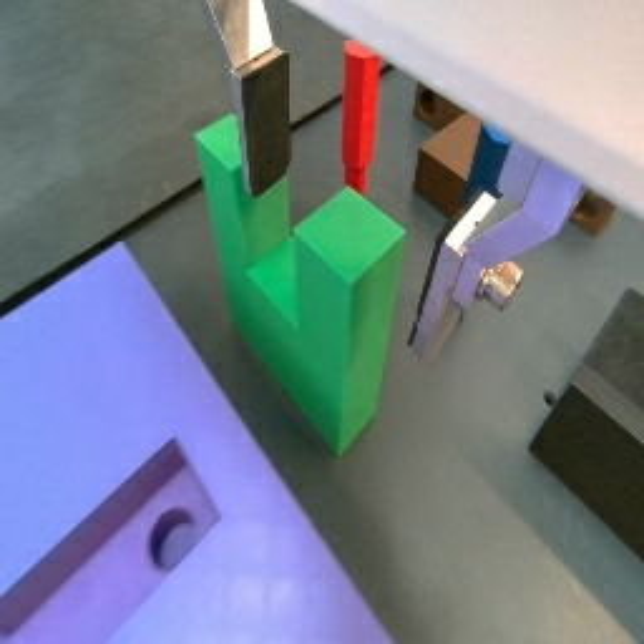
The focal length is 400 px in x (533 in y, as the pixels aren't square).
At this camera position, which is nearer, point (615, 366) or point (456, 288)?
point (456, 288)

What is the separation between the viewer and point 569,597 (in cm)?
17.6

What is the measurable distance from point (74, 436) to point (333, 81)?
0.33 m

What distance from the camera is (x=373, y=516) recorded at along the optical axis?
0.639 feet

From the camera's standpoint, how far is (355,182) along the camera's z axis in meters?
0.27

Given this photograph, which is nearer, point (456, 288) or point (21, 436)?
point (456, 288)

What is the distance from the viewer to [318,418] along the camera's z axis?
0.691 feet

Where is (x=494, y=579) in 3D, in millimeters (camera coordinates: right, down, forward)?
(83, 88, 180)

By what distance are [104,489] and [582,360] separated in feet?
0.84

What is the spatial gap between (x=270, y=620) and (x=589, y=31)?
136mm

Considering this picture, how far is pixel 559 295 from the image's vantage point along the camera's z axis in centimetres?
26.5

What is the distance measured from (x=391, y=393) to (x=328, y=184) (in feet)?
0.52

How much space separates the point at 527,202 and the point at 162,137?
0.29 meters

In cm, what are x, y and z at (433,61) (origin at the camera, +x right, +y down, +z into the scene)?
(2.1, -3.4, 6.7)

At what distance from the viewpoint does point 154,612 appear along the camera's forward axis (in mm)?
127

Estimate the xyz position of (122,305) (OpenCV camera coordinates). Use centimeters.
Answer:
(-9.4, -0.7, 19.2)

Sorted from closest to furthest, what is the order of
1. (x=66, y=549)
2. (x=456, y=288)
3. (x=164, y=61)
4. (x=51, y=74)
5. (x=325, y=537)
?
(x=456, y=288)
(x=66, y=549)
(x=325, y=537)
(x=51, y=74)
(x=164, y=61)

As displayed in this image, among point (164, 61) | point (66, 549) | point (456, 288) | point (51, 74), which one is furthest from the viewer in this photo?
point (164, 61)

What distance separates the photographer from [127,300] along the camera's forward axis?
0.19 metres

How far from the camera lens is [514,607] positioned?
0.572 feet

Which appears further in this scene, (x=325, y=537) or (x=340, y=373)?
(x=325, y=537)

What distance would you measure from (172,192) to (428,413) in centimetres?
22.9

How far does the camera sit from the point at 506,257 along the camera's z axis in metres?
0.10
